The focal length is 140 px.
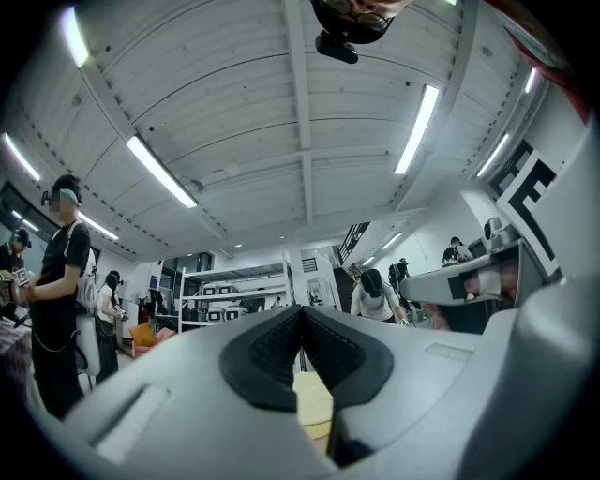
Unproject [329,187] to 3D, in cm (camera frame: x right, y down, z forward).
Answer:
(53.1, -84.1, 235.4)

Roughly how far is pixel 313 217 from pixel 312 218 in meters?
0.264

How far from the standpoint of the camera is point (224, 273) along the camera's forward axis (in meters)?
2.255

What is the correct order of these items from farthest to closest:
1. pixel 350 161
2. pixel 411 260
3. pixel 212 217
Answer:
pixel 411 260
pixel 212 217
pixel 350 161

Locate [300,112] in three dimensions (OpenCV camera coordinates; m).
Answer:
(0.014, -1.200, 1.113)

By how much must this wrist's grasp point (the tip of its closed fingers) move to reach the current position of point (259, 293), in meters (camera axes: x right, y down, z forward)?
(-0.601, 0.811, 1.862)

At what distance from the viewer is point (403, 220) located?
12.833 ft

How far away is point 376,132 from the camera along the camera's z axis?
4.889ft

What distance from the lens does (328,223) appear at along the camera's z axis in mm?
2983

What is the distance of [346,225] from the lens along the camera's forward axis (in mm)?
3061

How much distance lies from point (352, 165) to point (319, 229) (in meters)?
1.505

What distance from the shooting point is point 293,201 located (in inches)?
99.91

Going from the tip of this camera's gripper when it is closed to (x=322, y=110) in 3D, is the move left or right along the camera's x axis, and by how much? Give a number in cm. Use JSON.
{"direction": "right", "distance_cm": 24.5}

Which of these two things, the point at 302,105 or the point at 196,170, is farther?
the point at 196,170

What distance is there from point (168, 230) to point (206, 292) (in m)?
1.756

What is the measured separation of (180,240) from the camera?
291.8 centimetres

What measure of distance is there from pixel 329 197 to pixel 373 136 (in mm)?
1280

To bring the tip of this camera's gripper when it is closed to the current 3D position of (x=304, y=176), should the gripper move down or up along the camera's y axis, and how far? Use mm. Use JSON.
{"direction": "up", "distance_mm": 871}

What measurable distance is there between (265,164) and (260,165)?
78 millimetres

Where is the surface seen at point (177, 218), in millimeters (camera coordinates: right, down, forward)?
(-2418, -343, 2290)

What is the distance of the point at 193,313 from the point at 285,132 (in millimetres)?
3165

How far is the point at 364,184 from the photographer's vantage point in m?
2.363

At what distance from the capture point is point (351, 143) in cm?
164.3

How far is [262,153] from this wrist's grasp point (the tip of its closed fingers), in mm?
1944

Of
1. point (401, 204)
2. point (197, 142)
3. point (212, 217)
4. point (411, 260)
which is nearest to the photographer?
point (197, 142)

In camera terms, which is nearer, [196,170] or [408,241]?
[196,170]

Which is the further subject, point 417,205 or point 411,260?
point 411,260
